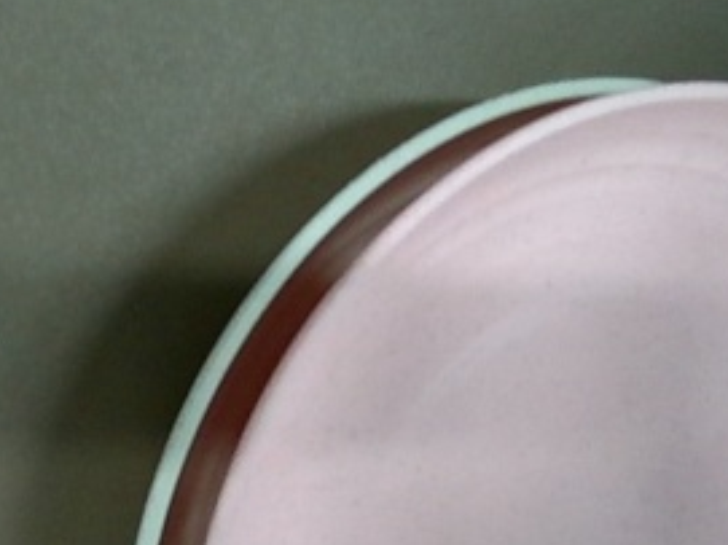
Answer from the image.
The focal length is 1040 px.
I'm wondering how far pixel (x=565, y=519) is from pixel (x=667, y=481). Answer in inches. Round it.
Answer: Just about 1 in.
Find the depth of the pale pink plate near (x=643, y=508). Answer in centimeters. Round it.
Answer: The pale pink plate near (x=643, y=508) sits about 22 cm away.
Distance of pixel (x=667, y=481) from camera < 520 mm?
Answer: Yes.
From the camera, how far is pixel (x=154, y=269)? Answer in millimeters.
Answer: The camera is 179 mm from pixel (x=154, y=269).
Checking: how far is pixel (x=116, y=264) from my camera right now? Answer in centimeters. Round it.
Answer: That's 18 cm.
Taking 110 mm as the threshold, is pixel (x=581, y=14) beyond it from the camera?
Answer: Yes.
